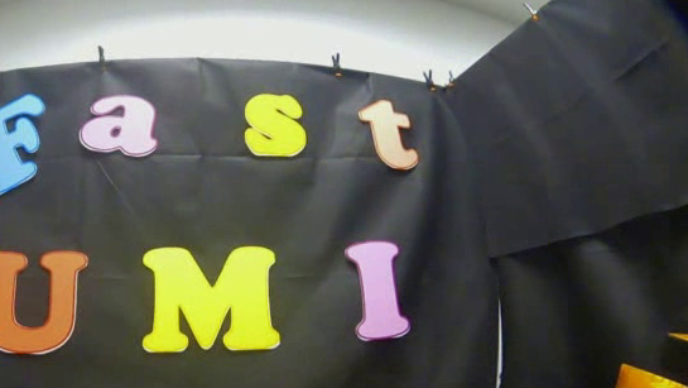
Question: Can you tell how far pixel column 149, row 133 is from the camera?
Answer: approx. 1078 millimeters

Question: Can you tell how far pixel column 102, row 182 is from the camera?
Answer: approx. 979 millimeters

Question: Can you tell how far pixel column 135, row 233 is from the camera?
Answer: approx. 954 millimeters

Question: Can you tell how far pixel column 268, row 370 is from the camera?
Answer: approx. 903 millimeters

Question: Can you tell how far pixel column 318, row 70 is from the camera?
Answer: approx. 1417 millimeters

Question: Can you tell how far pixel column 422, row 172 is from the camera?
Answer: approx. 1311 millimeters

